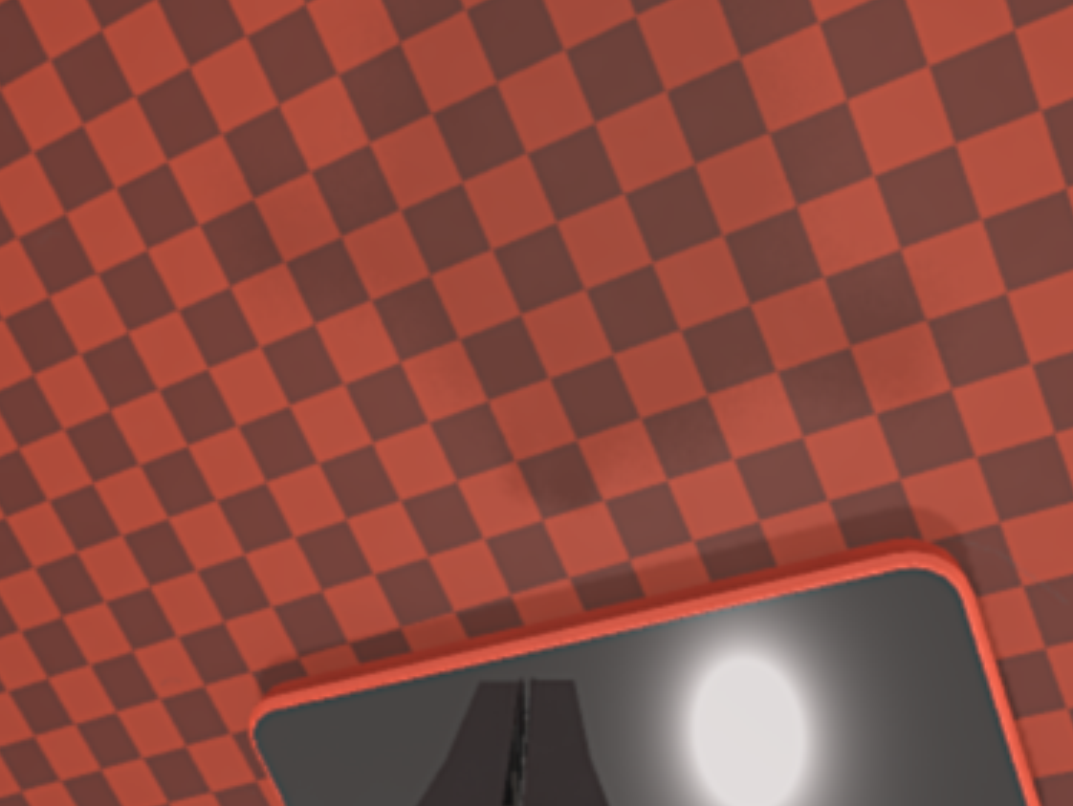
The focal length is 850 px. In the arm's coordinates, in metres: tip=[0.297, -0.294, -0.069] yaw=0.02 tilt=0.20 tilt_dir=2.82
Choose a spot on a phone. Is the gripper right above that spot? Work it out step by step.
Phone: at (724, 729)
Where the gripper would land: (561, 600)
Gap right in the picture ≈ 0.034 m
Gap up in the picture ≈ -0.020 m
Picture right, in the arm's axes = (cos(yaw), sin(yaw)) = (cos(0.02), sin(0.02)) = (1.000, 0.020)
Picture up, in the arm's axes = (-sin(yaw), cos(yaw)) = (-0.020, 1.000)
Move = gap right × picture right + gap up × picture up = 0.034 × (1.000, 0.020) + (-0.020) × (-0.020, 1.000) = (0.034, -0.019) m
Goal = tip + move = (0.297, -0.294) + (0.034, -0.019) = (0.331, -0.313) m
Distance to move = √(0.034² + (-0.019)²) = 0.039 m
Lined up (within 0.02 m)? 0.039 ≥ 0.02, so no
